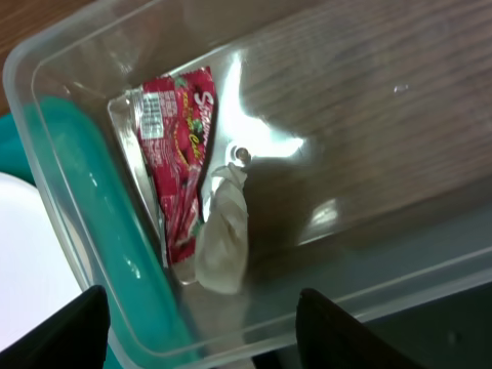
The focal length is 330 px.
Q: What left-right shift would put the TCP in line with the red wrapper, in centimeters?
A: 1.9 centimeters to the left
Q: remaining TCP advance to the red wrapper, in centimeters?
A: roughly 15.9 centimeters
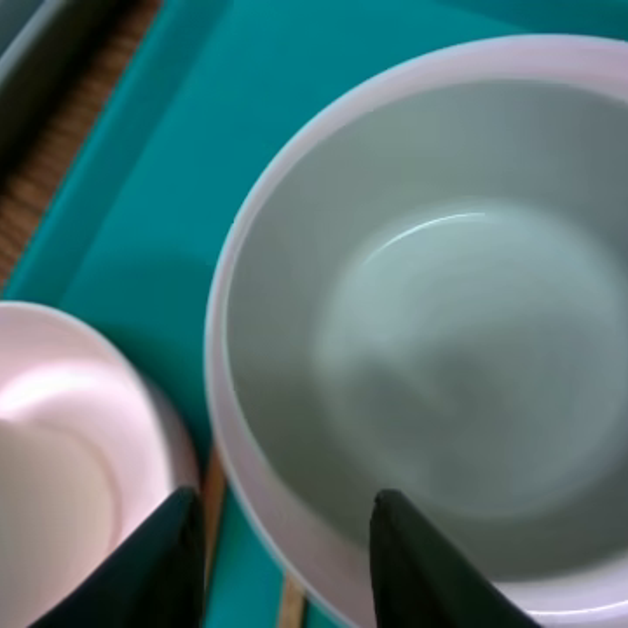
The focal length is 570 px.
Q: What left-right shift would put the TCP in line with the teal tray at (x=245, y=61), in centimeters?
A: 1.6 centimeters to the left
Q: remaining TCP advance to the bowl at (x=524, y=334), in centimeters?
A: roughly 8.2 centimeters
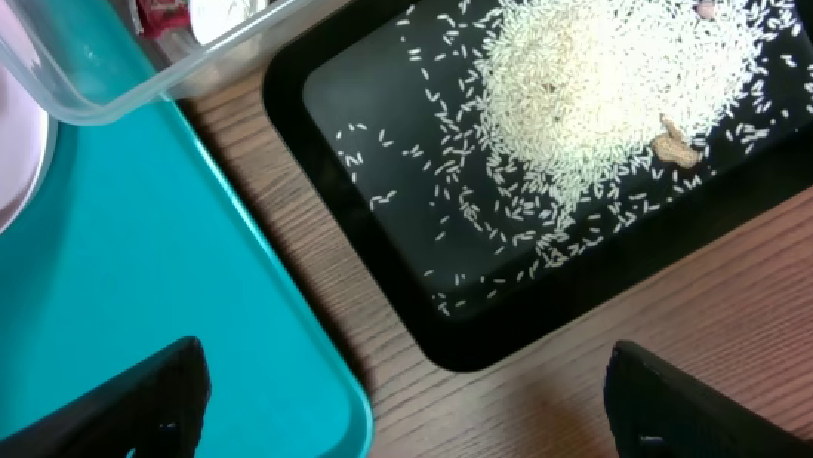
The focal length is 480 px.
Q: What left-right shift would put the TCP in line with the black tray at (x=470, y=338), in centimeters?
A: 3.6 centimeters to the right
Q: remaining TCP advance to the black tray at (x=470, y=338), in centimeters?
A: roughly 14.0 centimeters
